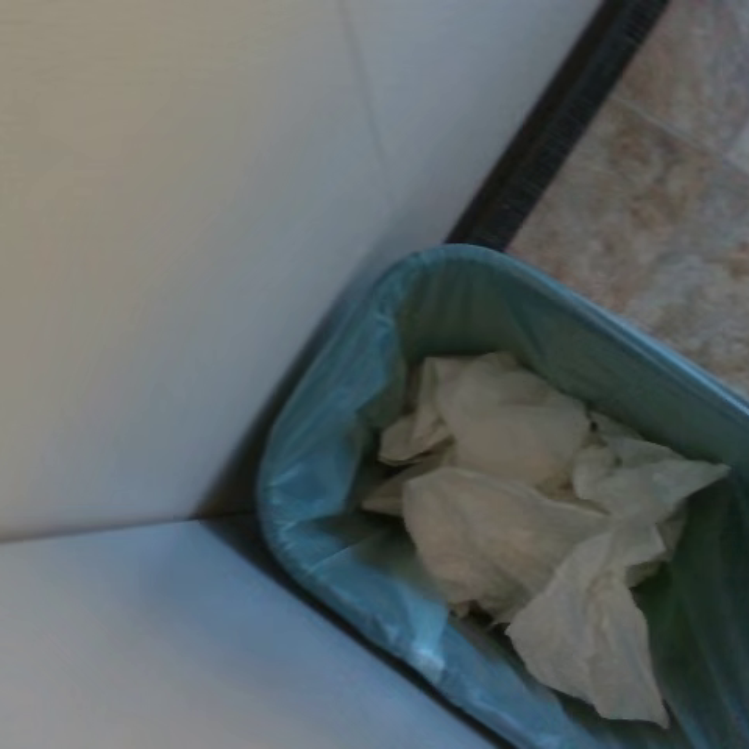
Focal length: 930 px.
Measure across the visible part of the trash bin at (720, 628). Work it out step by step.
Real size ≈ 30.8 cm
Edges: (454, 702), (678, 356)
Size in the image = √((678 − 454)² + (702 − 356)²) = 412 px
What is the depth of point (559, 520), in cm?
88.9
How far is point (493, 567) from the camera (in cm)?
90.6
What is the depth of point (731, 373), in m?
1.253
